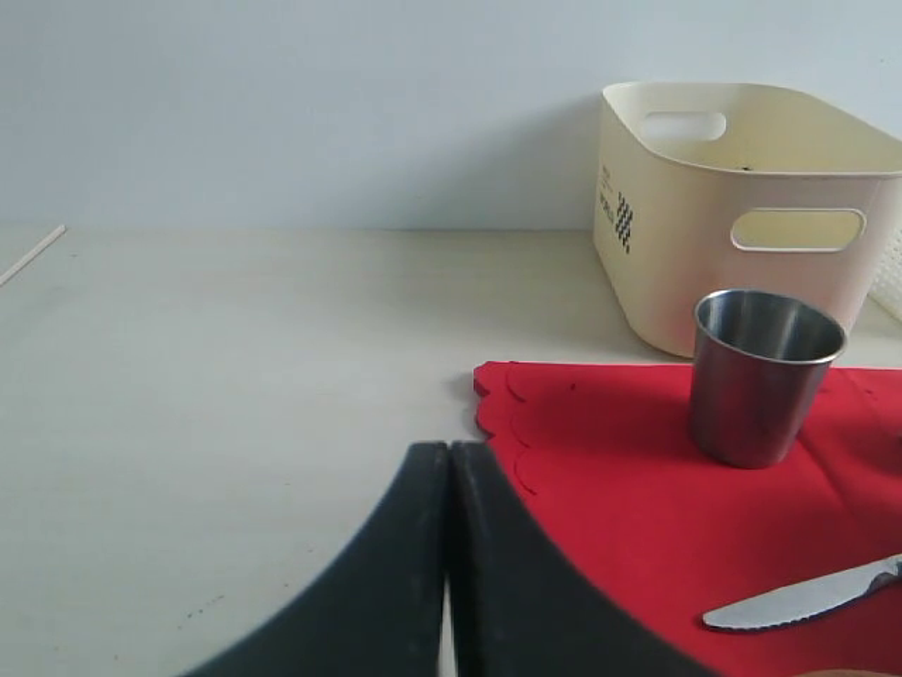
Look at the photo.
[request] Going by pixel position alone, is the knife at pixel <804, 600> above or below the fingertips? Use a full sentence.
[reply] The knife at pixel <804, 600> appears below the fingertips in the shot.
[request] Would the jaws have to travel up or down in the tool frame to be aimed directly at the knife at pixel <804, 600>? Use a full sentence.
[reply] In the gripper's own frame, the vertical direction toward the knife at pixel <804, 600> is down.
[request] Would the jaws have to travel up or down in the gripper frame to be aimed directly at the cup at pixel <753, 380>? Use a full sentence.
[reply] For pointing at the cup at pixel <753, 380>, the required vertical shift in the gripper's own frame is down.
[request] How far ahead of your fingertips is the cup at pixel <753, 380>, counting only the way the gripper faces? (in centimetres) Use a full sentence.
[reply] Measured along the approach axis, the fingertips are short of the cup at pixel <753, 380> by 22.5 centimetres.
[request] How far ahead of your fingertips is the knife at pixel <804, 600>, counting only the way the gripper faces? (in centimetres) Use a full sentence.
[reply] Measured along the approach axis, the fingertips are short of the knife at pixel <804, 600> by 14.5 centimetres.
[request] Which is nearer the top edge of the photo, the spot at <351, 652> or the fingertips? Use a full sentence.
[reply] The fingertips are nearer the top of the photo than the spot at <351, 652>.
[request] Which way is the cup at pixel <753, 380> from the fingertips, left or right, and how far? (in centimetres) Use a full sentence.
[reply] I need to move sideways to line up with the cup at pixel <753, 380>, and the move is 15.6 centimetres to the right.
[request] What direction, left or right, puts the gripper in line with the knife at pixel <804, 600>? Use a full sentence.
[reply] With the gripper as reference, the knife at pixel <804, 600> sits to the right.
